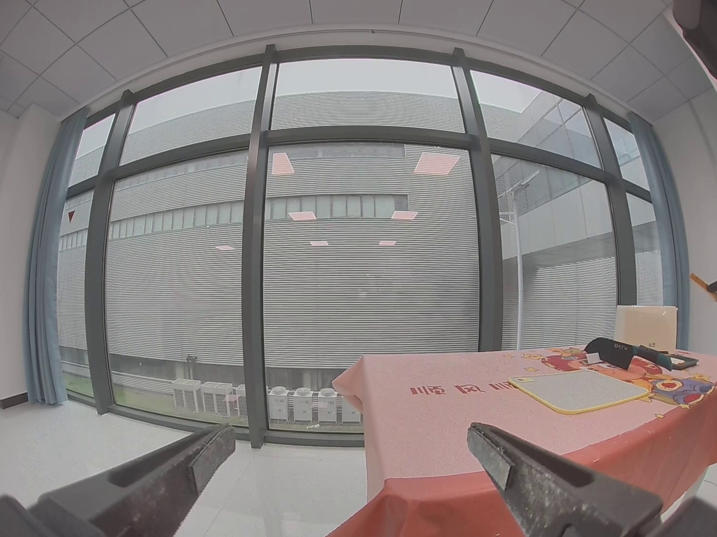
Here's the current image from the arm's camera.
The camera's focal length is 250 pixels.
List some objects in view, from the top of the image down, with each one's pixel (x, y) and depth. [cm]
white outdoor air conditioner: [186, 393], 158.2 cm
white outdoor air conditioner: [215, 395], 157.0 cm
white outdoor air conditioner: [277, 397], 156.3 cm
white outdoor air conditioner: [302, 397], 155.8 cm
white outdoor air conditioner: [327, 401], 155.4 cm
white outdoor air conditioner: [240, 405], 155.9 cm
white outdoor air conditioner: [349, 414], 154.2 cm

